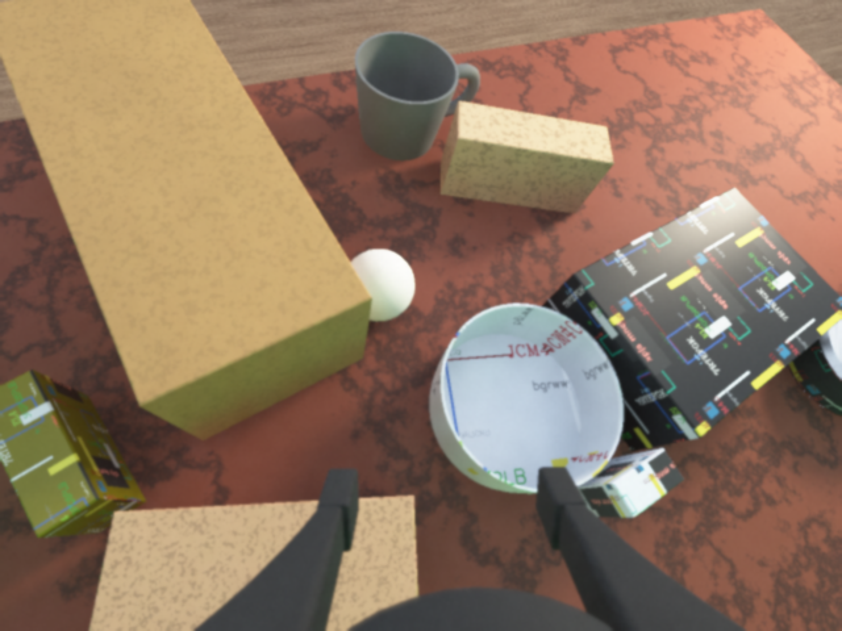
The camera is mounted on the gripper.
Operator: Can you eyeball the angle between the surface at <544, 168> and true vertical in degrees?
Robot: about 0 deg
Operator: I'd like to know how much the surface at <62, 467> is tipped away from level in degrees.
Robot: about 0 deg
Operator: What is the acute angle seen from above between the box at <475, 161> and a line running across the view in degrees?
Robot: about 2 deg
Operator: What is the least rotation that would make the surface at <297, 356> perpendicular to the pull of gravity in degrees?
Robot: about 90 deg
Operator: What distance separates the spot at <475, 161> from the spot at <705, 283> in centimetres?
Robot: about 17 centimetres
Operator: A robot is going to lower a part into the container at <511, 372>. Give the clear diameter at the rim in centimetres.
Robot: about 10 centimetres
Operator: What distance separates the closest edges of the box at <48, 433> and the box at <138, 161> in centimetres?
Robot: about 4 centimetres
